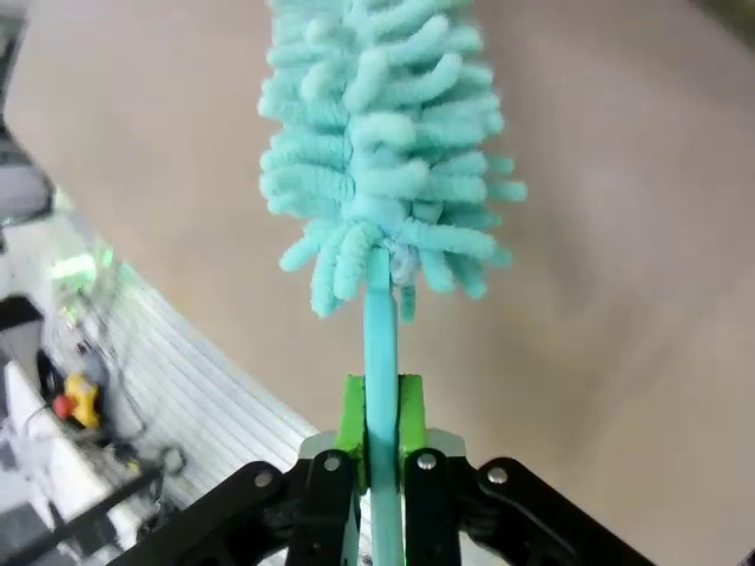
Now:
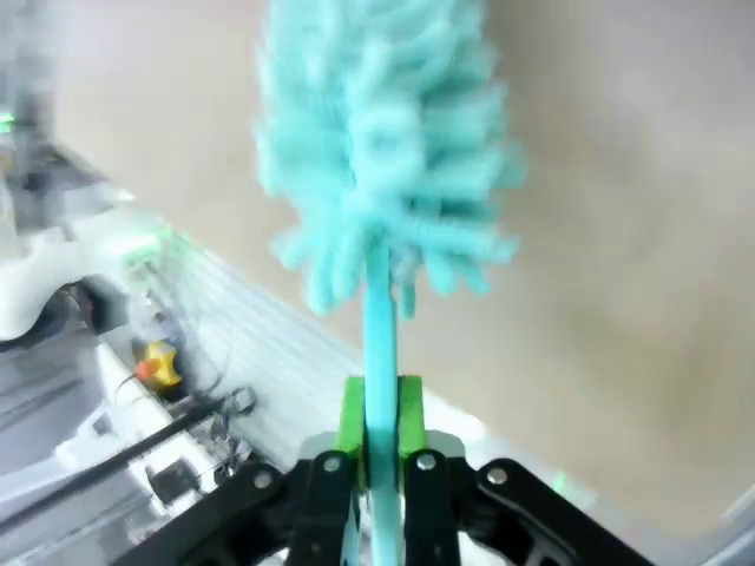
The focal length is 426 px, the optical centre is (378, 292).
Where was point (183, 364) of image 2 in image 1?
[104, 407]
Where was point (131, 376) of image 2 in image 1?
[44, 407]
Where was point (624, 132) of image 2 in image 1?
[692, 315]
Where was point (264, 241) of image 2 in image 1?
[265, 334]
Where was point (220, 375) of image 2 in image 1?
[145, 427]
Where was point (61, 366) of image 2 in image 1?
out of view
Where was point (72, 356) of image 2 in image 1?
out of view
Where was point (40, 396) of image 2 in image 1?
out of view
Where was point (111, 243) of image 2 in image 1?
[43, 262]
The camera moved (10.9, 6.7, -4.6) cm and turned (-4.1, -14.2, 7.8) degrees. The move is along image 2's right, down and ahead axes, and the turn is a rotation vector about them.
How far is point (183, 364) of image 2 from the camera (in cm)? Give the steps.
Match in image 1: (104, 407)
Lens distortion: too large to triangulate
Depth ≈ 85.7 cm
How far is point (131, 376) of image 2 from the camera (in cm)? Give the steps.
Match in image 1: (44, 407)
Lens distortion: too large to triangulate
Depth ≈ 87.9 cm
